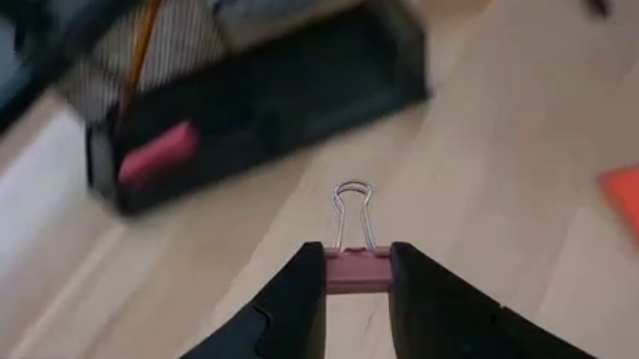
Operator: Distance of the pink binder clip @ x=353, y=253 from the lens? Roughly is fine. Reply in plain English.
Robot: Relative to the camera, the pink binder clip @ x=353, y=253 sits at a depth of 0.11 metres.
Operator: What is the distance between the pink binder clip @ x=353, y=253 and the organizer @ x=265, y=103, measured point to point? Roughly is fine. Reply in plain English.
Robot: The estimated distance from the organizer @ x=265, y=103 to the pink binder clip @ x=353, y=253 is 0.22 metres.
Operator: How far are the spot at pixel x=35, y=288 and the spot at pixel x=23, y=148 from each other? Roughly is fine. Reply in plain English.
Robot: The real-world distance between the spot at pixel x=35, y=288 and the spot at pixel x=23, y=148 is approximately 0.12 metres.
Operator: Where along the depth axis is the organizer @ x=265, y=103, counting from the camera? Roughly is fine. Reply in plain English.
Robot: The organizer @ x=265, y=103 is at a depth of 0.32 metres.
